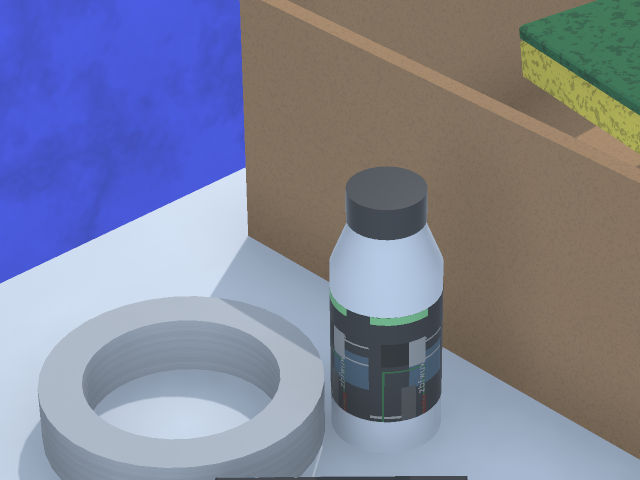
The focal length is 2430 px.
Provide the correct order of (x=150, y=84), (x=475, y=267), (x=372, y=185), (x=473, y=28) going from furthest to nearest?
(x=150, y=84) > (x=473, y=28) > (x=475, y=267) > (x=372, y=185)

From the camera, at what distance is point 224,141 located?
1560mm

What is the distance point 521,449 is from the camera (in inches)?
36.59

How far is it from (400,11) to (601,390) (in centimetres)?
21.8

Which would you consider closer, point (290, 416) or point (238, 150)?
point (290, 416)

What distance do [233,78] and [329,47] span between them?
1.914ft

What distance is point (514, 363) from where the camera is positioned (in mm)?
956

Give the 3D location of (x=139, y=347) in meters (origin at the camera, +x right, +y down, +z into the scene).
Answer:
(-0.072, 0.043, 0.963)

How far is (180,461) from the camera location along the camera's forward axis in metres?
0.888

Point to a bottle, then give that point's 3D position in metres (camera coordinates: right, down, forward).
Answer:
[386,315], at (0.024, 0.028, 0.893)

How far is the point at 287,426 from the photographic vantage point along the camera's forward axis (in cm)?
90.4

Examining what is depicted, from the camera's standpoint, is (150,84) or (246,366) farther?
(150,84)

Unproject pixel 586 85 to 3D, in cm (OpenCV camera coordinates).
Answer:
(11.1, -6.4, 101.1)

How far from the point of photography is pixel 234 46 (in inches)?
60.24

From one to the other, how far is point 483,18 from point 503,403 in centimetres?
22.1

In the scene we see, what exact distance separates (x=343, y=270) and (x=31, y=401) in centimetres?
14.8

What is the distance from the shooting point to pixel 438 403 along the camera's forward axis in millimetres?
933

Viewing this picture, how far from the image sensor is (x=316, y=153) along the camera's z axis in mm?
996
